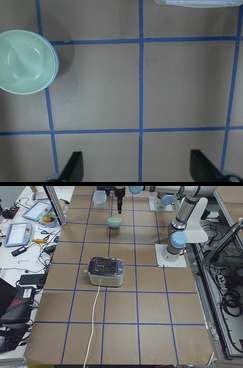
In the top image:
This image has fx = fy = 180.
how far ahead of the gripper tips is the green bowl at pixel 24,61 along its axis
Answer:
10.9 in.
left/right distance from the fingertips to the green bowl at pixel 24,61
Answer:
9.8 in left.
which way in the cam pic up or down so the jaws face the green bowl at pixel 24,61
Answer:
Up.
